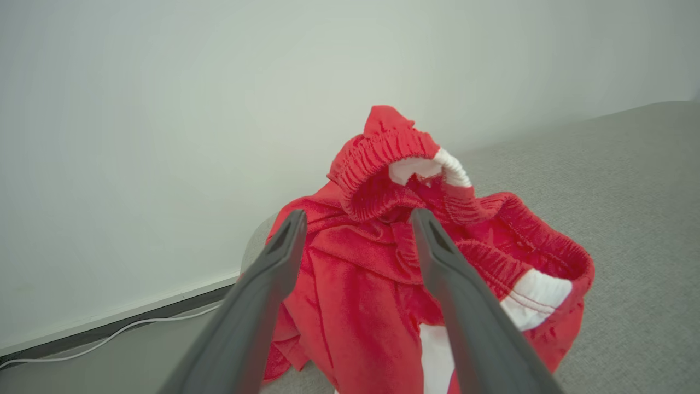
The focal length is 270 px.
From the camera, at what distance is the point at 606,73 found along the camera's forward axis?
0.54 metres

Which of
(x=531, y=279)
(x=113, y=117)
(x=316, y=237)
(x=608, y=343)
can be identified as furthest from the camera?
(x=113, y=117)

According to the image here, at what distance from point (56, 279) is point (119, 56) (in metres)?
0.50

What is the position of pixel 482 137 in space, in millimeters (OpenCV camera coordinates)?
(278, -121, 563)

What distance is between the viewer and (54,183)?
418 millimetres

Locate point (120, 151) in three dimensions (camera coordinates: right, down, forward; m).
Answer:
(-0.367, -0.071, 0.422)

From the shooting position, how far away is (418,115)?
1.627ft

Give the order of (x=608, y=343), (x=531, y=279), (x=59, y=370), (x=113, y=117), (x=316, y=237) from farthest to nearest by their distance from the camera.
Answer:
1. (x=59, y=370)
2. (x=113, y=117)
3. (x=608, y=343)
4. (x=316, y=237)
5. (x=531, y=279)

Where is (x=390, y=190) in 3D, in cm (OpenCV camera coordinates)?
(2.1, -0.3, 13.9)

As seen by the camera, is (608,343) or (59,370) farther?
(59,370)

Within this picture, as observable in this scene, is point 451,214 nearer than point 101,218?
Yes

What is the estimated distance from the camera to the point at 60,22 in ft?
1.00

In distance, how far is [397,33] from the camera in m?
0.42

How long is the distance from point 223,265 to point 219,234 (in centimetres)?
9.5

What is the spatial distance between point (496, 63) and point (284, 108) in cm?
37.8

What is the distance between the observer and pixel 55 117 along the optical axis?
36.5 cm

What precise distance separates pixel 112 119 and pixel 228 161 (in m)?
0.17

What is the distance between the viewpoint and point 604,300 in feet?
0.69

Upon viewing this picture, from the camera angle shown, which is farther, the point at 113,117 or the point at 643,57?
the point at 643,57

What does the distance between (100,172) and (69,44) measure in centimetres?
19.8

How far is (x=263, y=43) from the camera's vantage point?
390 millimetres

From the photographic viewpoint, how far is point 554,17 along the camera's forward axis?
1.443 feet

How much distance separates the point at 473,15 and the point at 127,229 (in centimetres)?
71.4
